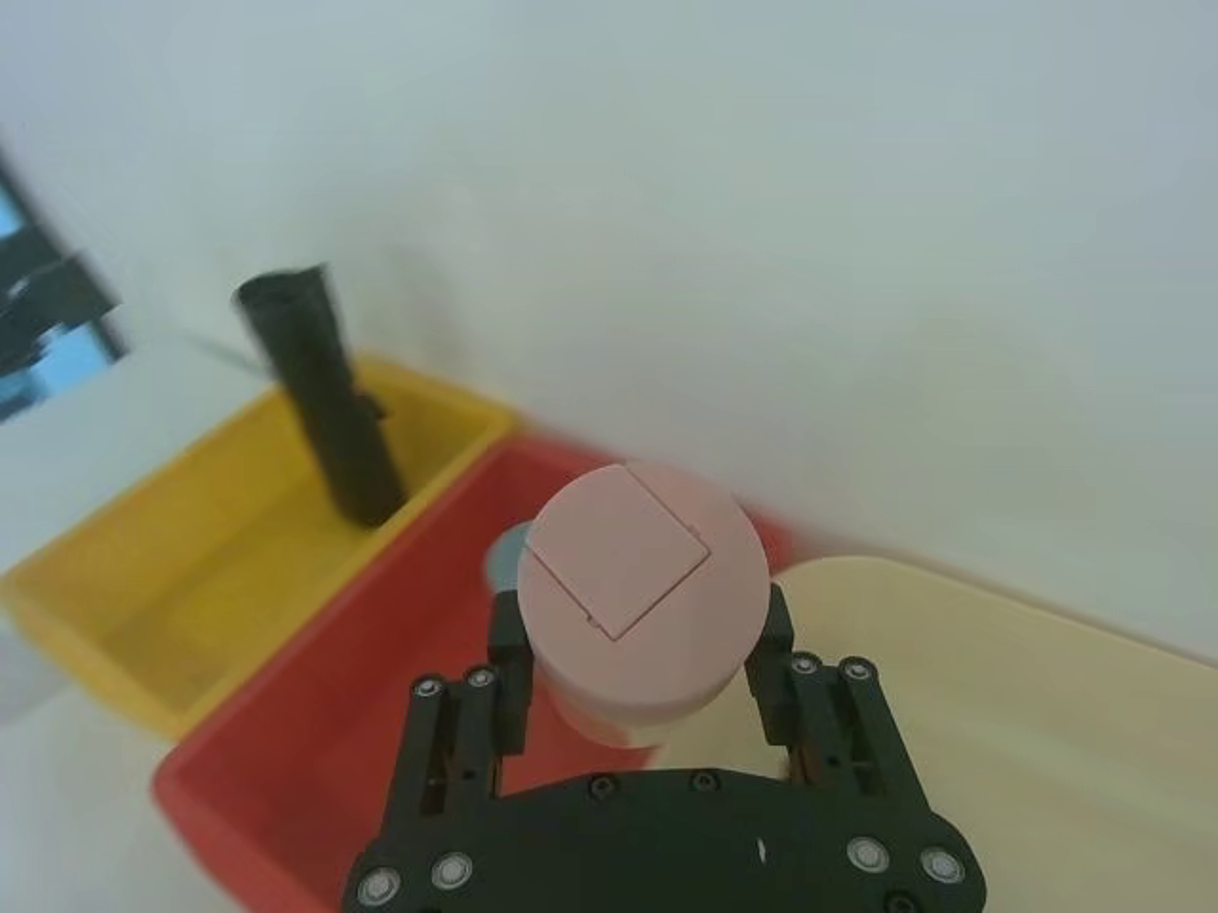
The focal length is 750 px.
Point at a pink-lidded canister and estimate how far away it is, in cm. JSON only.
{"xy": [644, 571], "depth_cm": 15.5}
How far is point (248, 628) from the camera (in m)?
0.430
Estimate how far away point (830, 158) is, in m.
0.253
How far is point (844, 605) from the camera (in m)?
0.338
